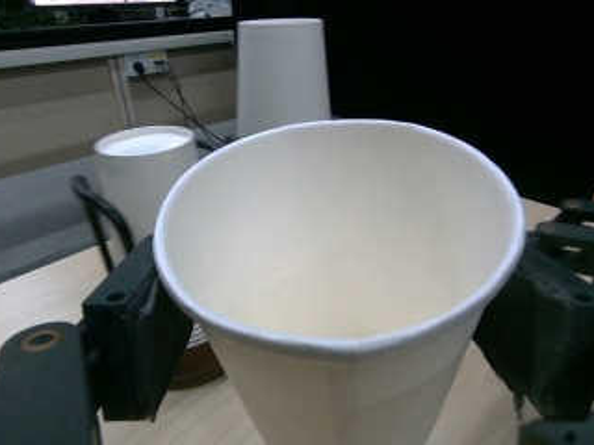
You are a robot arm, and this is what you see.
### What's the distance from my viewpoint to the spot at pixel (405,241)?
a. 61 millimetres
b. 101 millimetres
b

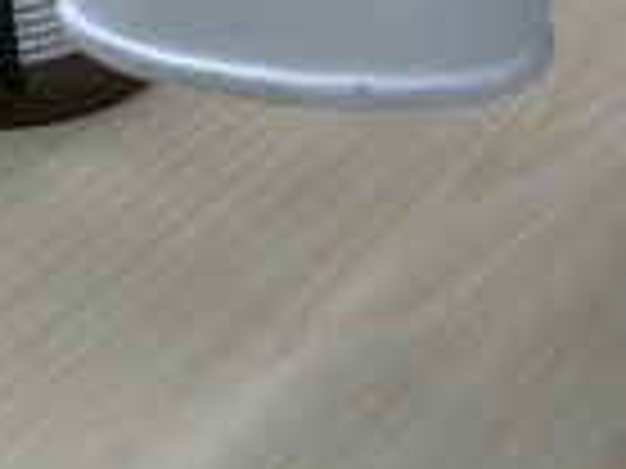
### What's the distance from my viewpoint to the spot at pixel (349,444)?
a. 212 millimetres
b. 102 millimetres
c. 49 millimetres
a

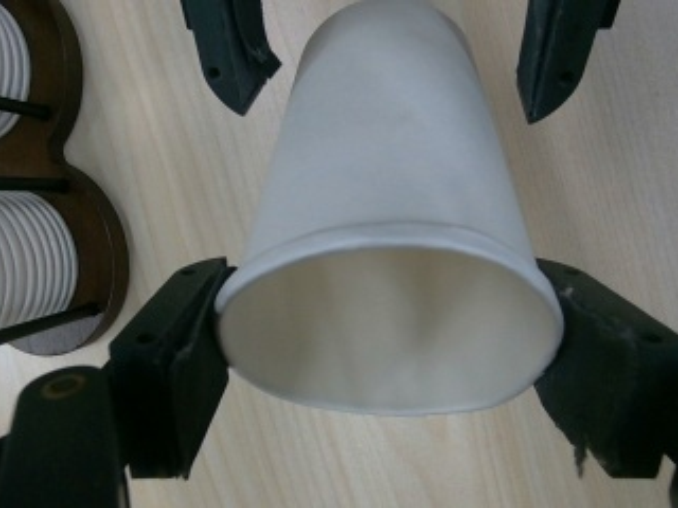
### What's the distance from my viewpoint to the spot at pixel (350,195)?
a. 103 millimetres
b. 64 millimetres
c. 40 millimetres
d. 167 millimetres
b

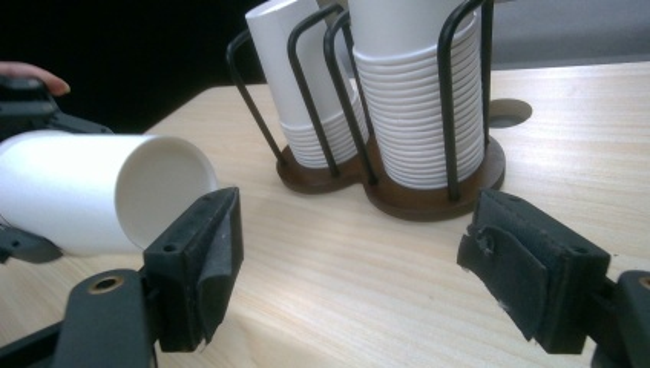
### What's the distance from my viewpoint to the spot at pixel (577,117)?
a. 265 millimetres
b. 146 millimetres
a

